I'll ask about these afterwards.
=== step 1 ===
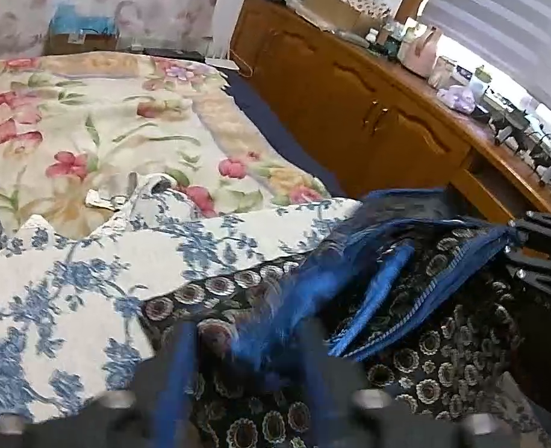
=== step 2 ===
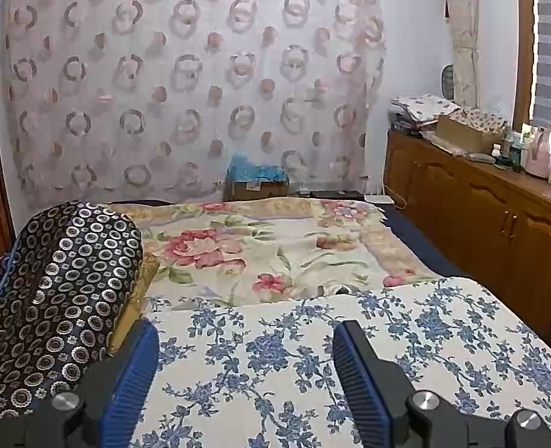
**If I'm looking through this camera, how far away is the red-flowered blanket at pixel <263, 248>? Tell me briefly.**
119 cm.

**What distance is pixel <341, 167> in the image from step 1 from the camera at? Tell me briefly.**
Around 151 cm.

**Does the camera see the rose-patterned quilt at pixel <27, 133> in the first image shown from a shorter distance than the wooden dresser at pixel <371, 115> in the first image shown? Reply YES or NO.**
YES

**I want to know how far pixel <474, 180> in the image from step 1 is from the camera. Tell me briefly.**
108 cm or so.

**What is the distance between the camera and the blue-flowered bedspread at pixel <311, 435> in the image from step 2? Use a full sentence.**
The blue-flowered bedspread at pixel <311, 435> in the image from step 2 sits about 30 cm away.

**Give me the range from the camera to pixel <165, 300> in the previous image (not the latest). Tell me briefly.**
I'd say 21 cm.

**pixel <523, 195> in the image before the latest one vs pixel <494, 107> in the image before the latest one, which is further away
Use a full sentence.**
The farther one is pixel <494, 107> in the image before the latest one.

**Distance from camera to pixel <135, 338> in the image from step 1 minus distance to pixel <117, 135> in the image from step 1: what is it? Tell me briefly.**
-57 cm.

